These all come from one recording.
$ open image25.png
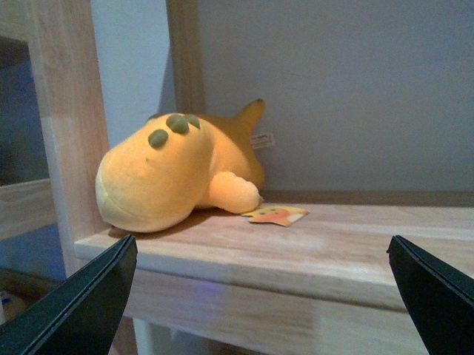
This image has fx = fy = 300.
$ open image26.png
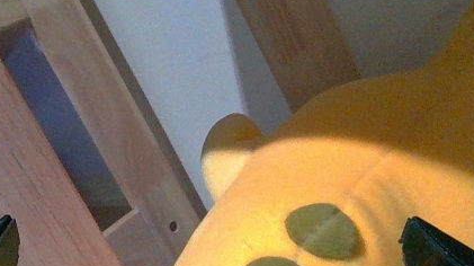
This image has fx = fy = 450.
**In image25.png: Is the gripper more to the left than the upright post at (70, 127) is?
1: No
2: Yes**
1

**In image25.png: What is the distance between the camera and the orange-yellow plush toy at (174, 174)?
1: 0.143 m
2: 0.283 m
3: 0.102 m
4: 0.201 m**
2

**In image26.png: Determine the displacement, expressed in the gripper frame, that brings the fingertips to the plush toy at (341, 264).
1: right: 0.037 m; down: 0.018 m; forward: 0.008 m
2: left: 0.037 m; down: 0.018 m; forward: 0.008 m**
1

